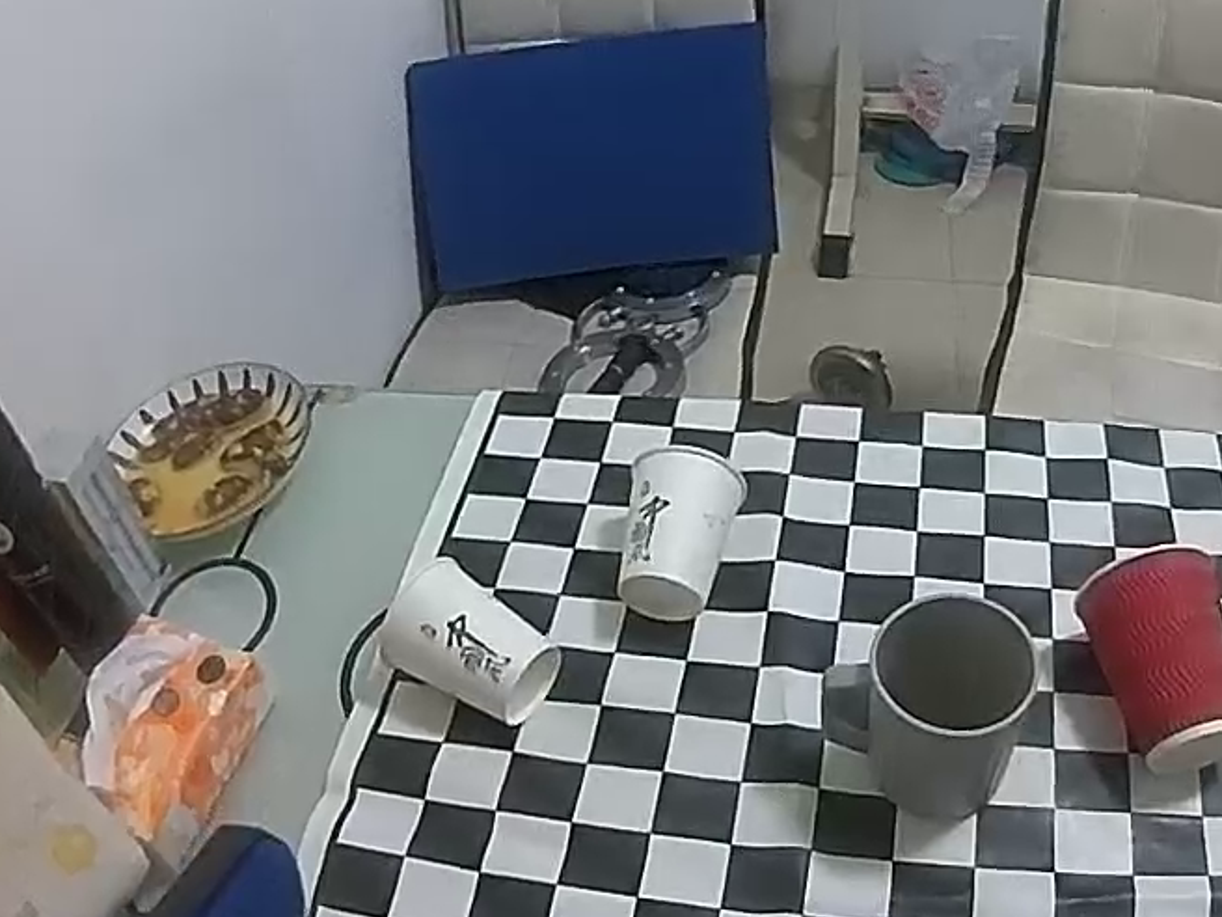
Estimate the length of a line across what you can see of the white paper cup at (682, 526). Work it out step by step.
Physical span ≈ 10.8 cm
Endpoints: (670, 622), (693, 448)
Span in the image = √((693 - 670)² + (622 - 448)²) = 176 px
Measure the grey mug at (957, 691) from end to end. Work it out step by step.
Physical span ≈ 10.9 cm
Endpoints: (873, 771), (1025, 628)
Span in the image = √((1025 - 873)² + (771 - 628)²) = 209 px
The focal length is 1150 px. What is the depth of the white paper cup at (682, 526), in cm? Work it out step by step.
Depth = focal length × physical span / span in the image = 1150 × 10.8 / 176 = 70.6 cm
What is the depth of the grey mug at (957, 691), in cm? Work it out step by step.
Depth = focal length × physical span / span in the image = 1150 × 10.9 / 209 = 60.0 cm
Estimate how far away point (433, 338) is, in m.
1.383
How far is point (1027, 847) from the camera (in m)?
0.597
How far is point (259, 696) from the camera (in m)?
0.643
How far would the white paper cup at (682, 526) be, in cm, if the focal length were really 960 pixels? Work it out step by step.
Depth = focal length × physical span / span in the image = 960 × 10.8 / 176 = 58.9 cm
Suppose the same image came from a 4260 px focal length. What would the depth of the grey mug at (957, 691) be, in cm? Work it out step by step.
Depth = focal length × physical span / span in the image = 4260 × 10.9 / 209 = 222.2 cm
